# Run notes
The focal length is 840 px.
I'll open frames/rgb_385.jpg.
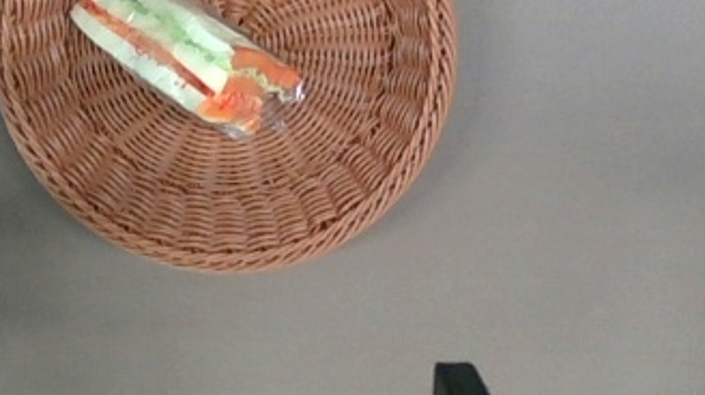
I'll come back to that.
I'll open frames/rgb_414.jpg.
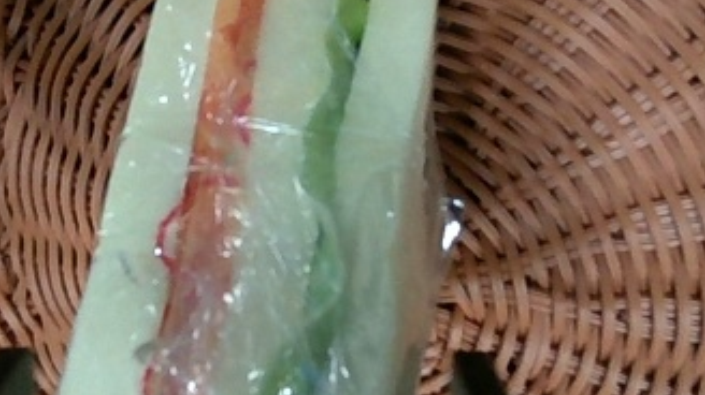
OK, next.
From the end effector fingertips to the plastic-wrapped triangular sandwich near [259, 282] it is 54 mm.
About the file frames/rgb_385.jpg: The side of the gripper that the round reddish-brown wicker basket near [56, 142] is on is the left.
